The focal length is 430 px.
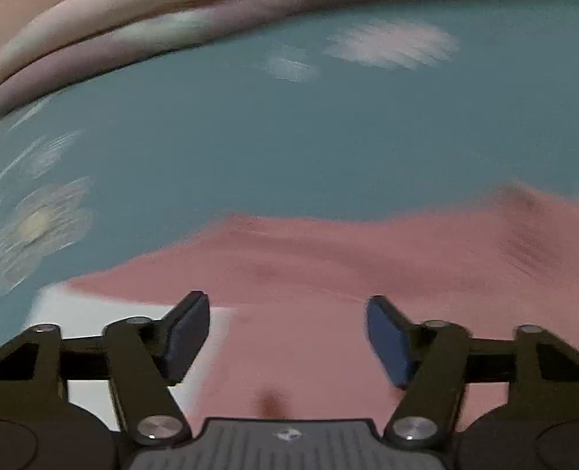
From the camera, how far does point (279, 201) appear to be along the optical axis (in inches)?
11.32

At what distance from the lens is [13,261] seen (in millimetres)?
338

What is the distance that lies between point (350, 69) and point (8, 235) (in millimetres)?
396

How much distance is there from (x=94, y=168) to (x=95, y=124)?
0.482 ft

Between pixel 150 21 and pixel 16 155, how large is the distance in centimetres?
36.7

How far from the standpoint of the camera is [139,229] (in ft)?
1.031

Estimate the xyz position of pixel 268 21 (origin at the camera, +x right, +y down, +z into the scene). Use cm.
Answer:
(-3.7, -36.5, 67.6)

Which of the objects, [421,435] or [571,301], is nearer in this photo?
[421,435]

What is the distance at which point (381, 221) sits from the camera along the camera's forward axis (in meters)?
0.245

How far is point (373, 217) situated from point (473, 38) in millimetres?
300

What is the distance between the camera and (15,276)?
318mm

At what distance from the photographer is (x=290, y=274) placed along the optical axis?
0.223m

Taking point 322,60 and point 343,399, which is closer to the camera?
point 343,399

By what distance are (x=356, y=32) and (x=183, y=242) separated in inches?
15.21

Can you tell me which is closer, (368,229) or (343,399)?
(343,399)

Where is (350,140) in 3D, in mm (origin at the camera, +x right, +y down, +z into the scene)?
(47, -71, 320)

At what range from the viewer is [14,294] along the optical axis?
11.80 inches

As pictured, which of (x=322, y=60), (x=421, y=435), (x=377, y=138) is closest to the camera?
(x=421, y=435)

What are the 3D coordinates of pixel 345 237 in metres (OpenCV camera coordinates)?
(0.031, 0.002, 0.238)

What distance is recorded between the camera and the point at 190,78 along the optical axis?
0.547 m

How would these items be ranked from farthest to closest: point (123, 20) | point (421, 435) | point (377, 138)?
point (123, 20), point (377, 138), point (421, 435)

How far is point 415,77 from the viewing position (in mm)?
369

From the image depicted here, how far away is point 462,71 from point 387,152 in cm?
14.3
